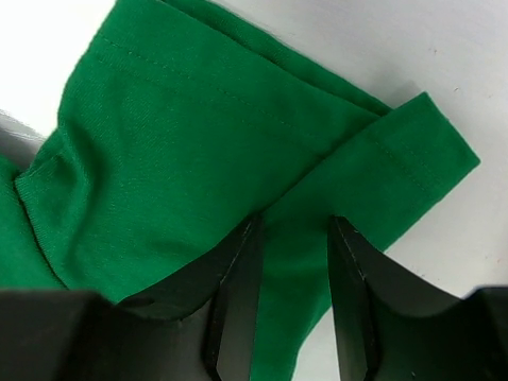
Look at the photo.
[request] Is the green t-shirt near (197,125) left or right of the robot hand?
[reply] left
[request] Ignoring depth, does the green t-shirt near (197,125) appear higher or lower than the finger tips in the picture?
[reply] higher
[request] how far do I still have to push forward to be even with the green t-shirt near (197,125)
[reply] 0.5 inches
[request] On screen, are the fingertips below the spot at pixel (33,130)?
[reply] yes
